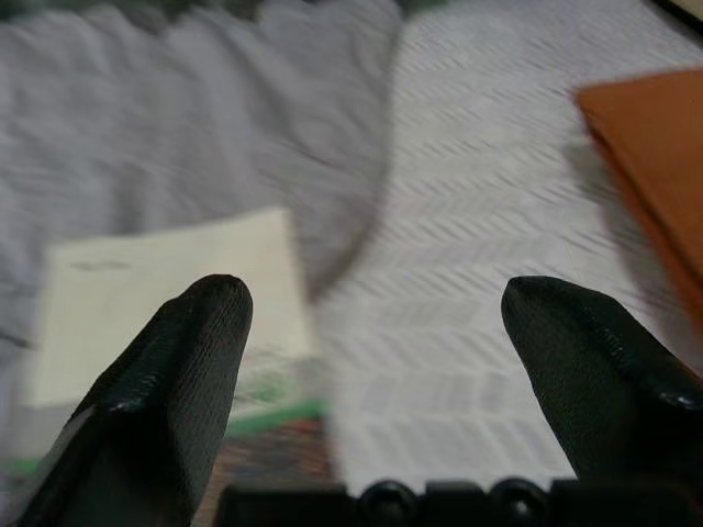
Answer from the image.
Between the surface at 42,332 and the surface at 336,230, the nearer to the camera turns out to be the surface at 42,332.
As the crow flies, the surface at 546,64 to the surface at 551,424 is 72.9 centimeters.
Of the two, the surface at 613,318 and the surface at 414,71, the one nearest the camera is the surface at 613,318.
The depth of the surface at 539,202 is 47.3 centimeters.
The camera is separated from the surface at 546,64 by 67.7 centimeters.
